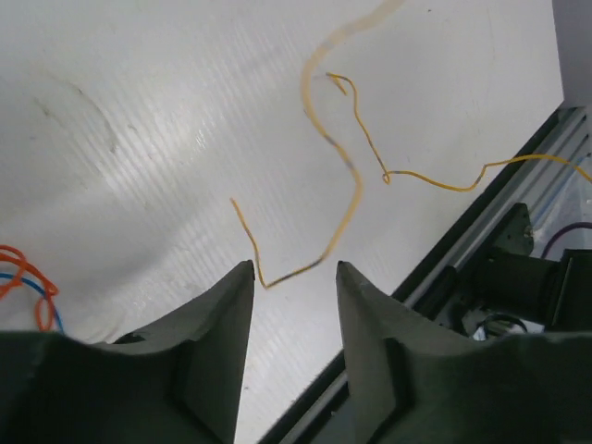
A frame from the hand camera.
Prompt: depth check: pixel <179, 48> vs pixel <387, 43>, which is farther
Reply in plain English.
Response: When pixel <179, 48> and pixel <387, 43> are compared by camera distance, the farther is pixel <387, 43>.

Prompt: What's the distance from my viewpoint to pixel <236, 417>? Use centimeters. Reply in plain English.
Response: The estimated depth of pixel <236, 417> from the camera is 10.6 centimeters.

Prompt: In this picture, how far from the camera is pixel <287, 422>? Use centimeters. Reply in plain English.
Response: Pixel <287, 422> sits 25.8 centimeters from the camera.

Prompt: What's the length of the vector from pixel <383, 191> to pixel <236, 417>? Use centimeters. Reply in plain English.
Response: A straight line from pixel <383, 191> to pixel <236, 417> would be 21.5 centimeters long.

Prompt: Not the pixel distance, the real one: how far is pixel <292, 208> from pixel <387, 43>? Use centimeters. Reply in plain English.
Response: A straight line from pixel <292, 208> to pixel <387, 43> would be 14.5 centimeters long.

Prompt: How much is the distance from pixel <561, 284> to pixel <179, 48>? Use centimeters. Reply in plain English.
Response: The Euclidean distance from pixel <561, 284> to pixel <179, 48> measures 33.4 centimeters.

